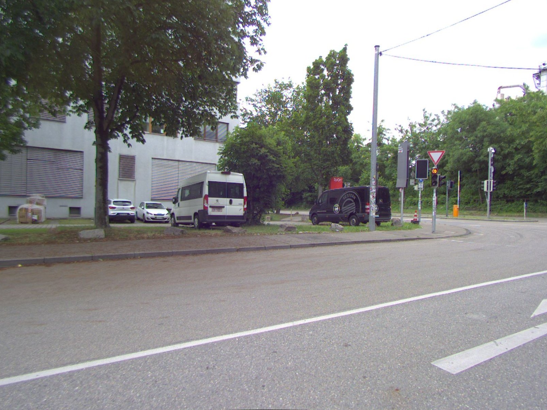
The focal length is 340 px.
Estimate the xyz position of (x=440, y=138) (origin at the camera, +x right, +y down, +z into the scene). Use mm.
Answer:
(23571, -9004, 47795)

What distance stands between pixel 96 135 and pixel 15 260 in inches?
225

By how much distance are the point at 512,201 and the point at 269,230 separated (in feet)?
117

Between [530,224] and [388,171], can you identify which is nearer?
[530,224]

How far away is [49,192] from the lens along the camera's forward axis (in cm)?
2447

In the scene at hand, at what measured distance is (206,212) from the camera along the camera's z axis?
45.6 feet

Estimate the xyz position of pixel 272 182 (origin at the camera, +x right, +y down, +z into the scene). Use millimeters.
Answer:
(-39, -1145, 17976)

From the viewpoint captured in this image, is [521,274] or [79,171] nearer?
[521,274]

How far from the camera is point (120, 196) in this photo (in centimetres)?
2702

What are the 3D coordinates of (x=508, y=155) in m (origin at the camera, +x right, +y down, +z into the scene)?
(25.73, -5.18, 37.23)

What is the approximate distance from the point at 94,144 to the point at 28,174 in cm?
1608

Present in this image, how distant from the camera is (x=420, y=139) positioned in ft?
171

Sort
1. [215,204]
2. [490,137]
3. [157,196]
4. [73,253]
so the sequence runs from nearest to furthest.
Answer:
[73,253]
[215,204]
[157,196]
[490,137]

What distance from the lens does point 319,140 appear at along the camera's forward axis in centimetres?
2991

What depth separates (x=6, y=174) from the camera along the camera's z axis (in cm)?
2302

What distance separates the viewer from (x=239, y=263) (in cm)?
821

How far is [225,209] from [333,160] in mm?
15574

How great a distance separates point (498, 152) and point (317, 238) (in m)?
40.1

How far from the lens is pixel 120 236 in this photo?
36.3ft

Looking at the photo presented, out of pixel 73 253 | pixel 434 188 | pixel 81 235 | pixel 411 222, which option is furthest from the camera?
pixel 434 188

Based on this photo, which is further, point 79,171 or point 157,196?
point 157,196

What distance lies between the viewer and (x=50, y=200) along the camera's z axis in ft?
79.9

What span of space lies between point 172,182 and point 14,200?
11.1 meters
